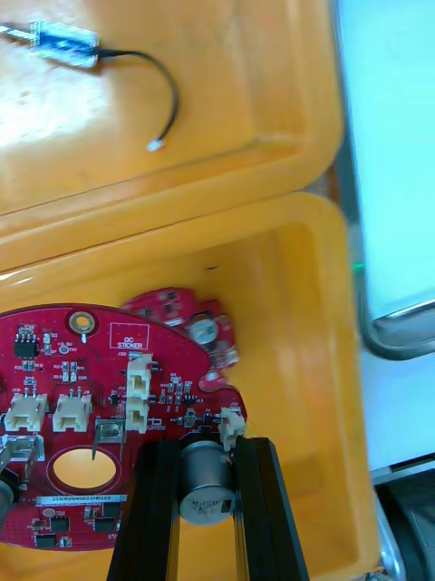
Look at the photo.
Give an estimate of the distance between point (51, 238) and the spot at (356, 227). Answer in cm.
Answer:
18.2 cm
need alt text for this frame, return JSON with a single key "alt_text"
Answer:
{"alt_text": "Black gripper fingers at a red circuit board above a yellow-orange plastic bin, with a second bin behind"}
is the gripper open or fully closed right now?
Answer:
It's partly open, with the two black fingers apart on either side of a silver cylindrical part.
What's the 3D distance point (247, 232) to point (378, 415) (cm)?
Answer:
23.7 cm
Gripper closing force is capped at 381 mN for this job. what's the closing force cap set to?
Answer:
381 mN
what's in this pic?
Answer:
A wrist or gripper camera view of two black fingers around a silver cylindrical part by a red circuit board, over a yellow-orange bin with another red board in it and a second bin above holding a small part with a black lead.
